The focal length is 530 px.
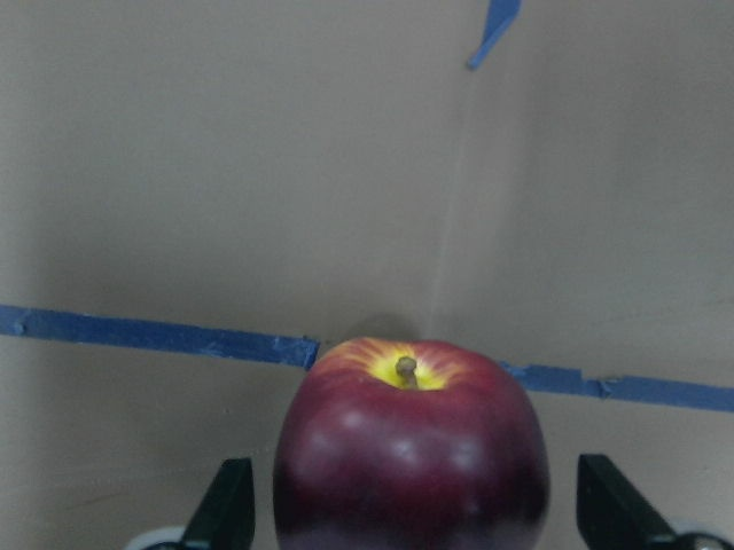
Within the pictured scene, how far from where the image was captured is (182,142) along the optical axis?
16.5cm

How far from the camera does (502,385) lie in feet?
0.48

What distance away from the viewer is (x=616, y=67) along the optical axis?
0.17m

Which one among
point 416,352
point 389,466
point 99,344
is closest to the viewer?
point 389,466

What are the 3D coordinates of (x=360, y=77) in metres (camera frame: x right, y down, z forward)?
(-0.003, -0.062, 0.166)

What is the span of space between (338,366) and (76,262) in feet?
0.30

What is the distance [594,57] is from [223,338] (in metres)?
0.15

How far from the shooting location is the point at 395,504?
11.9cm

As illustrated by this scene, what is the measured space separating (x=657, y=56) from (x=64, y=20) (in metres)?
0.18

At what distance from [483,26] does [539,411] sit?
13.3cm

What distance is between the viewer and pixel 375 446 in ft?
0.40

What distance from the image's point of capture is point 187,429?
0.599 feet

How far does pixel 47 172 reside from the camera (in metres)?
0.16

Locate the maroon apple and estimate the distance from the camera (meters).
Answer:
[411, 446], 0.121 meters

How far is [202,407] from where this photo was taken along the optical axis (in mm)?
182

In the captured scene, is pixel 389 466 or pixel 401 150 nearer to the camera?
pixel 389 466

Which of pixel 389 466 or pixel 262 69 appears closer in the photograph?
pixel 389 466

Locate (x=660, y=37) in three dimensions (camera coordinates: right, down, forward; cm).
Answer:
(9.4, -7.8, 17.2)
